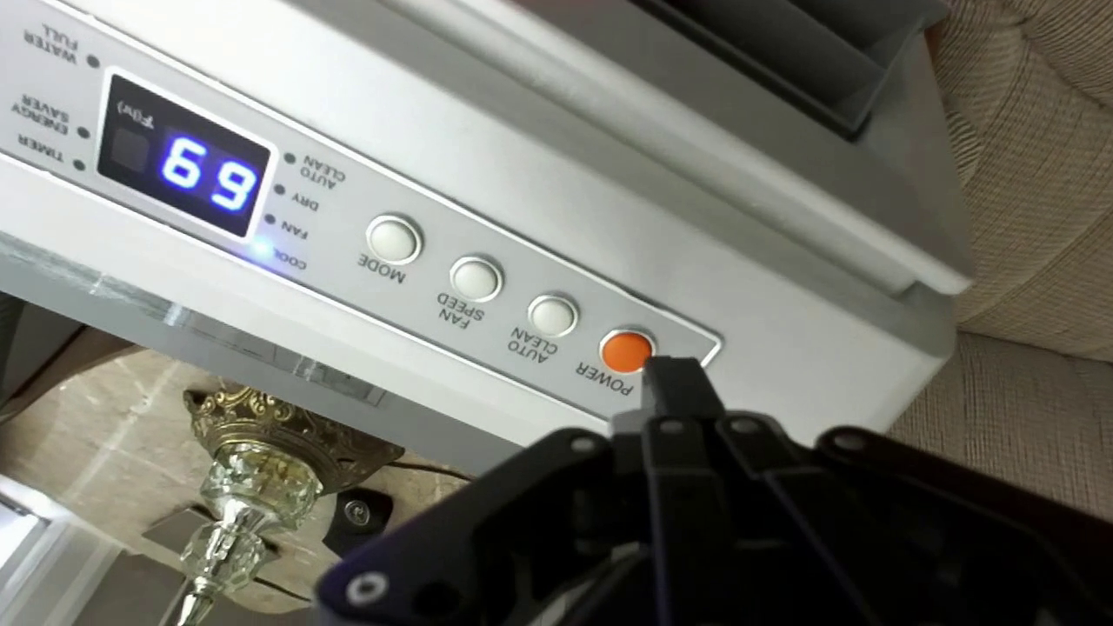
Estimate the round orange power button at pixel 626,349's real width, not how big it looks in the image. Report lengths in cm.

around 1.7 centimeters

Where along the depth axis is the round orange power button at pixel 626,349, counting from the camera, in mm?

around 197 millimeters

